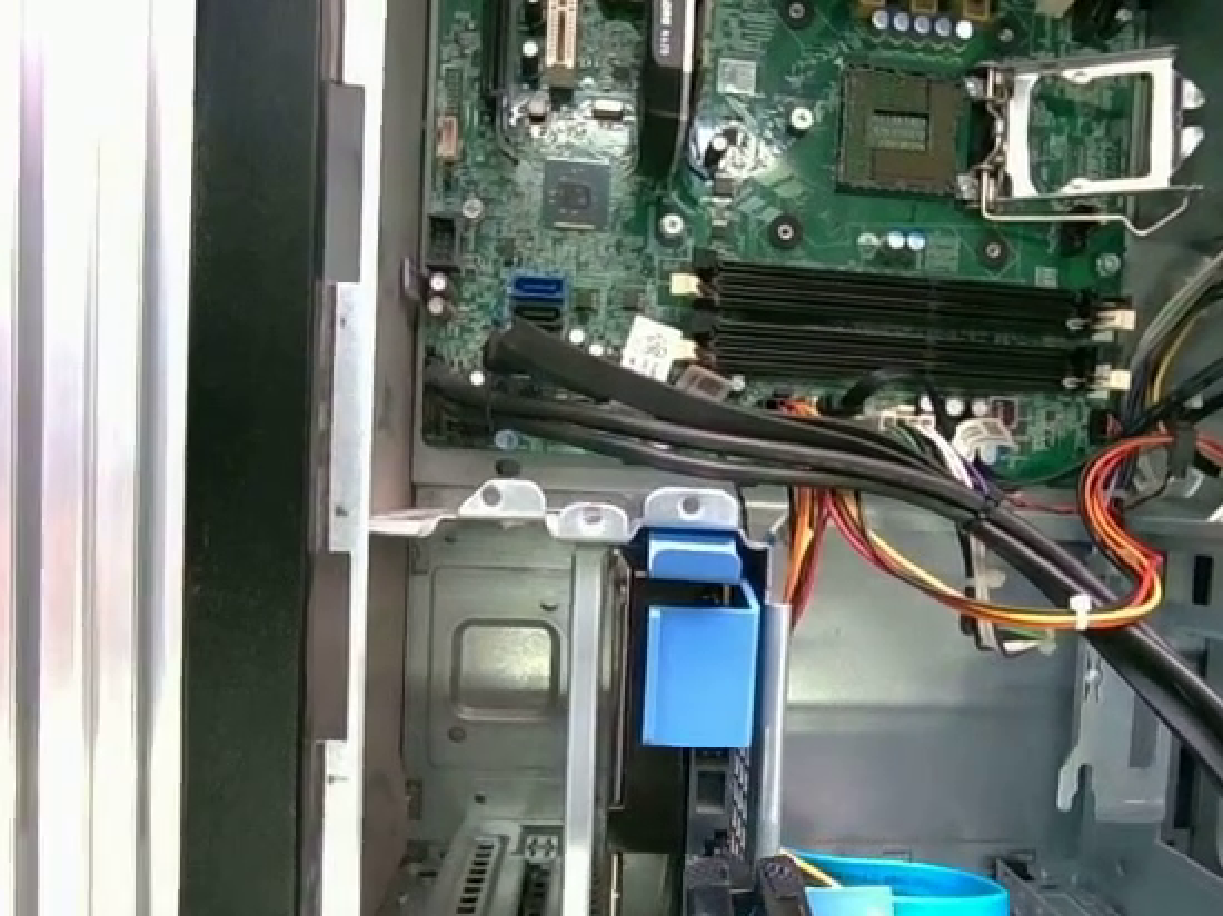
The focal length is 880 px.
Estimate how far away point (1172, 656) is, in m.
0.230
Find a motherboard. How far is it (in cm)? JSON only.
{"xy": [717, 194], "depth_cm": 29.8}
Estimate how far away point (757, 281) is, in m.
0.294
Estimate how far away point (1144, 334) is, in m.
0.317
